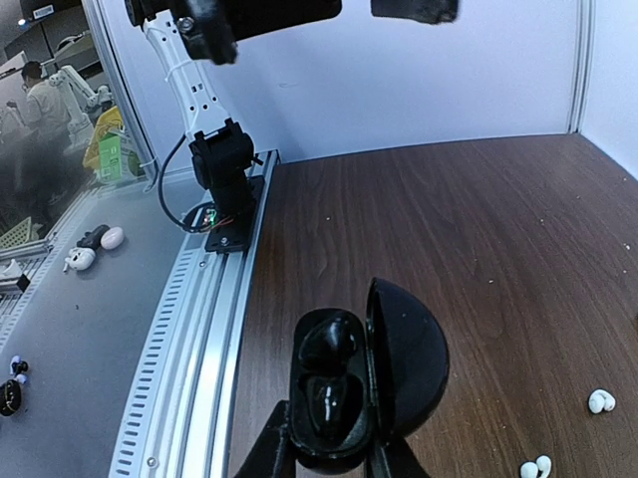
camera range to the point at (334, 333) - 4 in
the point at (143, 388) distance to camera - 12 in
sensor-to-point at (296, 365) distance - 3 in
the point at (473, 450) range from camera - 9 in
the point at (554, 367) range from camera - 10 in
